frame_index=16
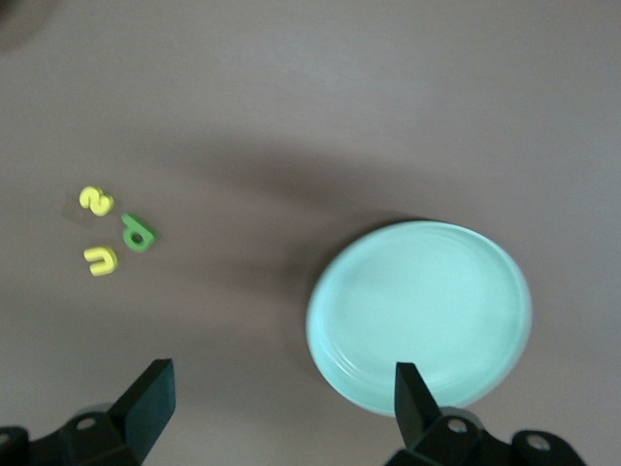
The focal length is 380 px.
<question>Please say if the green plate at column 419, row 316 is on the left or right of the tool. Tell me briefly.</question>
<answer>Right, that's it.</answer>
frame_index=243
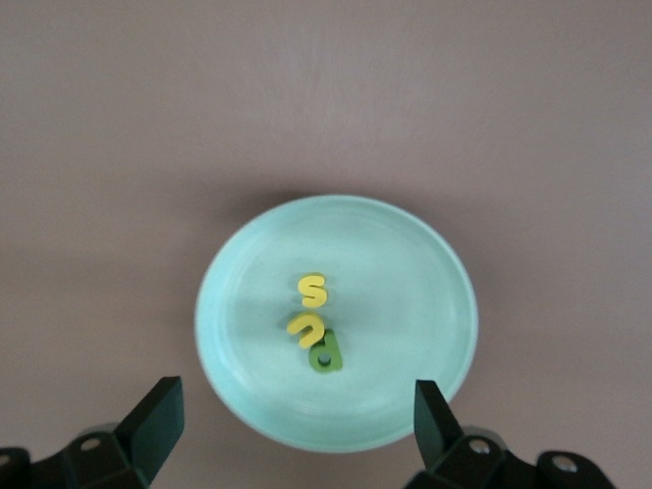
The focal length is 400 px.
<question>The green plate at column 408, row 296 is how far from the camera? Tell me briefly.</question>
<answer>Maybe 0.291 meters.</answer>
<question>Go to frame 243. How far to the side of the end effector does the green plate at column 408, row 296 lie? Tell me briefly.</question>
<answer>That's 0.071 meters right.</answer>
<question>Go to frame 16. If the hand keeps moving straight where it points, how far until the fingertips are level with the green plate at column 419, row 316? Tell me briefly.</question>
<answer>Looks like 0.191 meters.</answer>
